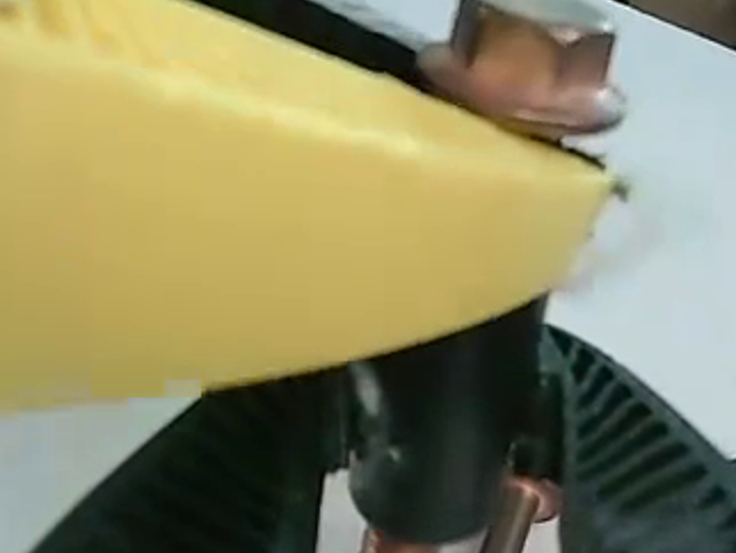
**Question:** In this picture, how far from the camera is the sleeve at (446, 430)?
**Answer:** 117 millimetres

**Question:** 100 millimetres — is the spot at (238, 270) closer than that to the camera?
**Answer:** yes

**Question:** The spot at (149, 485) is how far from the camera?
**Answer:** 102 millimetres

